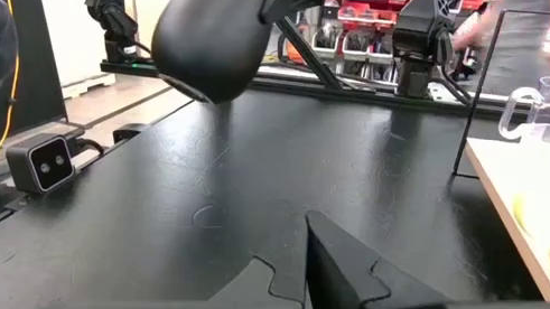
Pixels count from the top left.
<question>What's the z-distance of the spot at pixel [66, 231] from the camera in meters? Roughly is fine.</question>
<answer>0.29</answer>
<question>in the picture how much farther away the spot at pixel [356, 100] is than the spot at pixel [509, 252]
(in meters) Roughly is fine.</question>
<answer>0.34</answer>
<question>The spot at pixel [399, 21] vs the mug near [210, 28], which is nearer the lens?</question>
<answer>mug near [210, 28]</answer>
